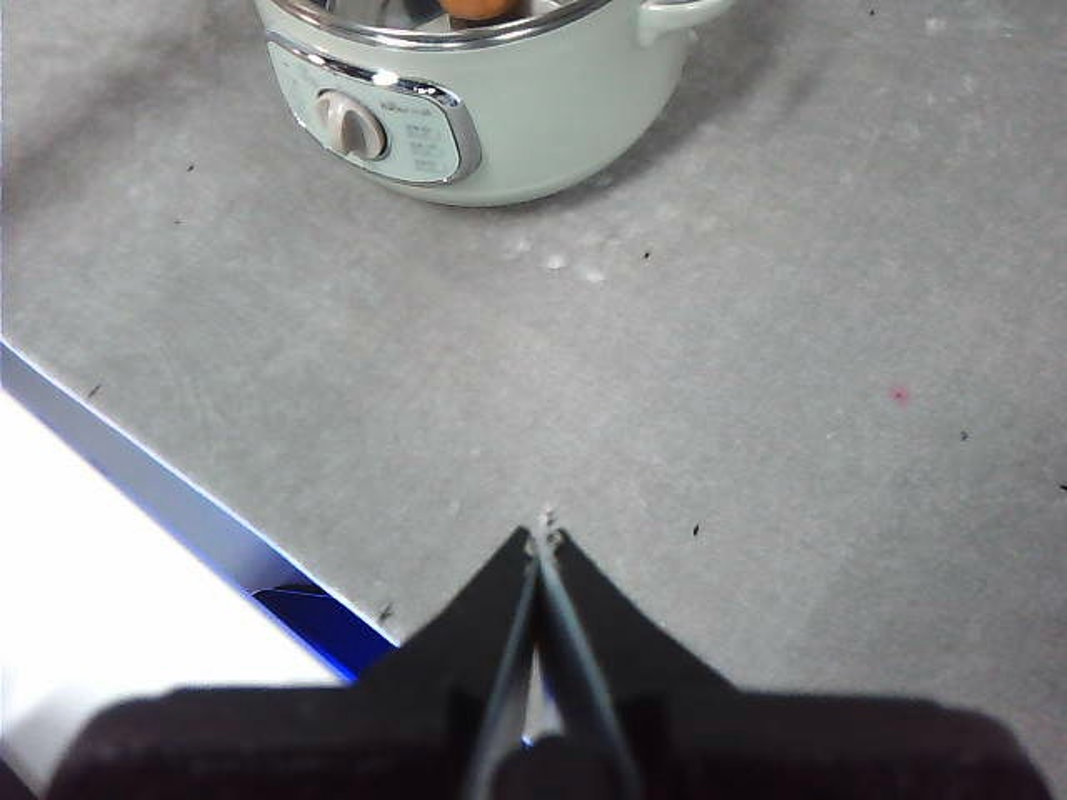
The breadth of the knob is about 41 mm.
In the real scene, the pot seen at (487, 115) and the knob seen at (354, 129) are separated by 68 mm, point to point.
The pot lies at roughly 366 mm from the camera.
